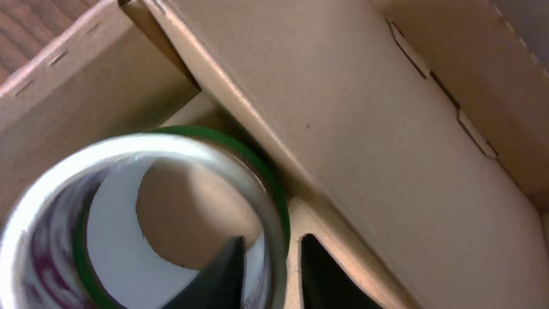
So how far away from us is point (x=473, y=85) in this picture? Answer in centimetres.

15.0

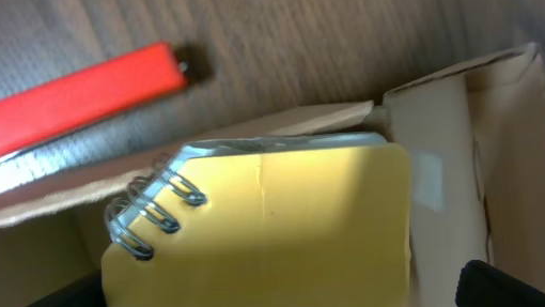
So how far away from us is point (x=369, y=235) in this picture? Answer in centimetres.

8.2

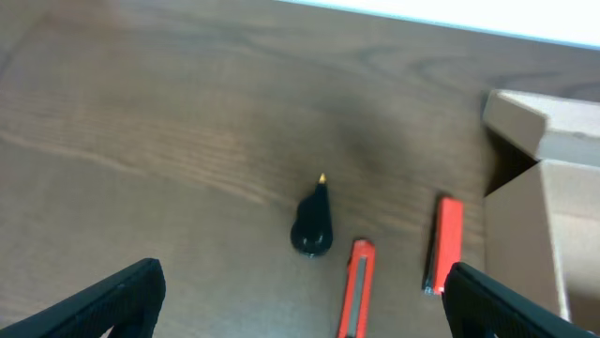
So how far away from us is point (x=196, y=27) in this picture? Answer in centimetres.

49.4

